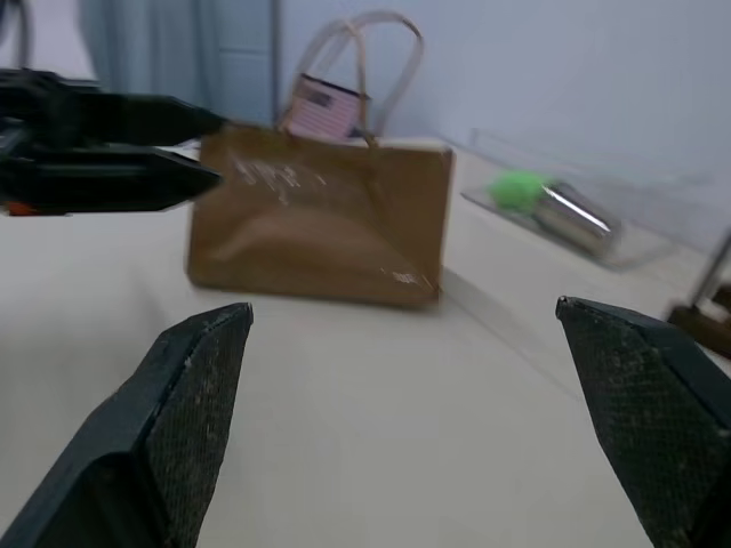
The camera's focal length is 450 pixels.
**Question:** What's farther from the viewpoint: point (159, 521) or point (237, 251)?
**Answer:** point (237, 251)

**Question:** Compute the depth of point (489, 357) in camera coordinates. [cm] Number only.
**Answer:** 32.8

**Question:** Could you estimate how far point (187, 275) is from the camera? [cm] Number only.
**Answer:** 36.4

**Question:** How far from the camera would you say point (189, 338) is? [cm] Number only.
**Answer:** 7.6

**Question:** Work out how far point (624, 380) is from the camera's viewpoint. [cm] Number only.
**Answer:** 7.7

